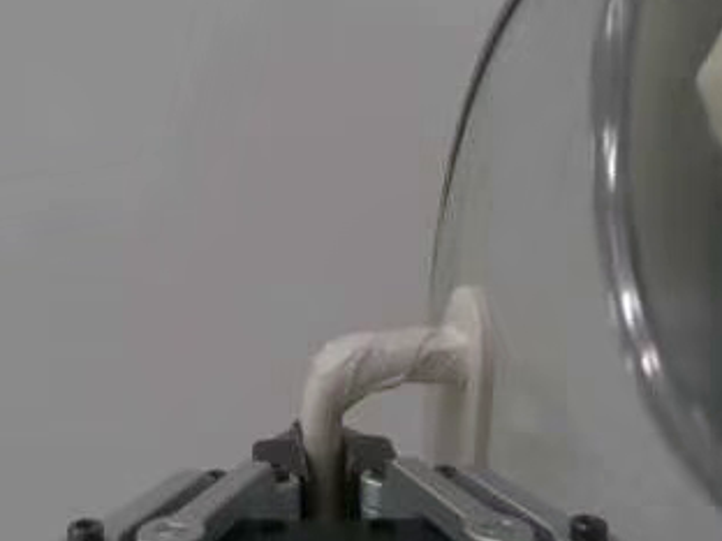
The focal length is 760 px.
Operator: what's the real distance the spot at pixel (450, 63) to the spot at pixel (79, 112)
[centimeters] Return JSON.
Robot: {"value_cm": 25.3}
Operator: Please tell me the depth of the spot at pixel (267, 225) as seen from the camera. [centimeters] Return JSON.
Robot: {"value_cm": 52.0}
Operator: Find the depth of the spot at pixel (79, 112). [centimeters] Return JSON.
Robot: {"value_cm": 49.8}
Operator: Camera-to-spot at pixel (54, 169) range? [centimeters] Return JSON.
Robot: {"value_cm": 49.9}
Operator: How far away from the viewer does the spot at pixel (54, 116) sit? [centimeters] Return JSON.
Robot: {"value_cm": 49.6}
